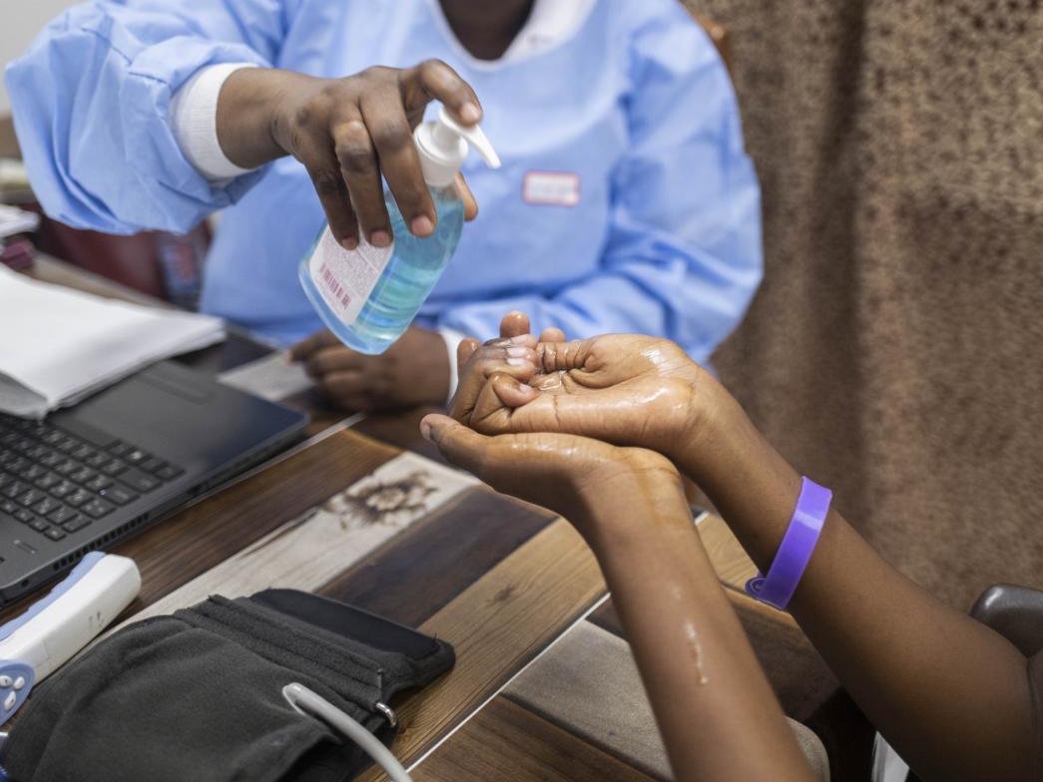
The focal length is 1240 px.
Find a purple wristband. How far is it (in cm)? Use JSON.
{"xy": [792, 549], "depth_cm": 58.2}
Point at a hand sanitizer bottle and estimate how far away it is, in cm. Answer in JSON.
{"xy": [401, 265], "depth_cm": 64.1}
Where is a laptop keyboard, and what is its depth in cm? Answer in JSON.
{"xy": [32, 466], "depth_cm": 74.0}
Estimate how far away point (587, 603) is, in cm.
65.1
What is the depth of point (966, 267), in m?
1.245
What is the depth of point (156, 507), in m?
0.711
